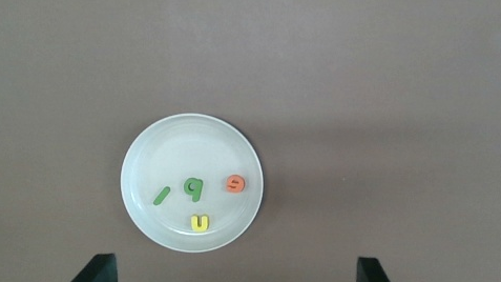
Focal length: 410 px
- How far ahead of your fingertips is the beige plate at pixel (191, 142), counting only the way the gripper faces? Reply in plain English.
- Ignoring sideways offset, the beige plate at pixel (191, 142) is ahead of the fingertips along the tool axis by 16.4 inches.
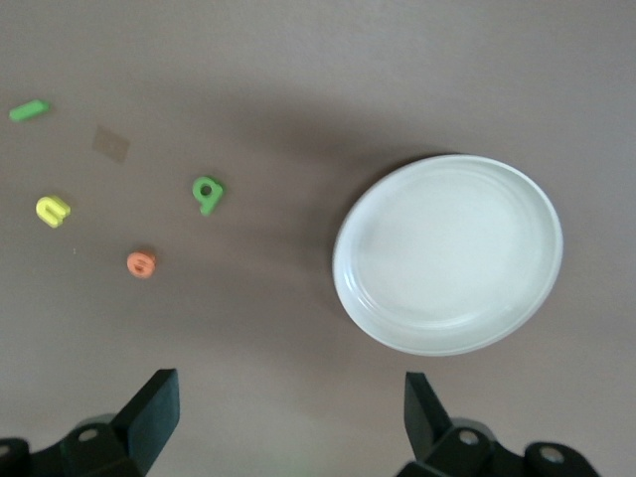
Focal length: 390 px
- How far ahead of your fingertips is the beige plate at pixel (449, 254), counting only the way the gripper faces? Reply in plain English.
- Ignoring sideways offset, the beige plate is ahead of the fingertips along the tool axis by 7.8 inches.
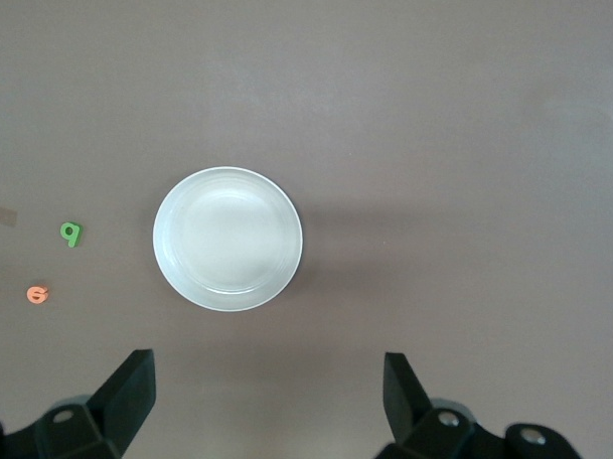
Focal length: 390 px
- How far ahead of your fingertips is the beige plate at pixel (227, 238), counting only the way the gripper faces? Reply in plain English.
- Ignoring sideways offset, the beige plate is ahead of the fingertips along the tool axis by 14.9 inches.
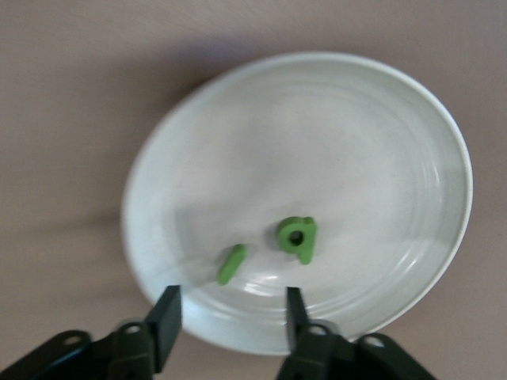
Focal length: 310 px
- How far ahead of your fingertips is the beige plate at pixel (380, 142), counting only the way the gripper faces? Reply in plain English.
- Ignoring sideways offset, the beige plate is ahead of the fingertips along the tool axis by 0.9 inches.
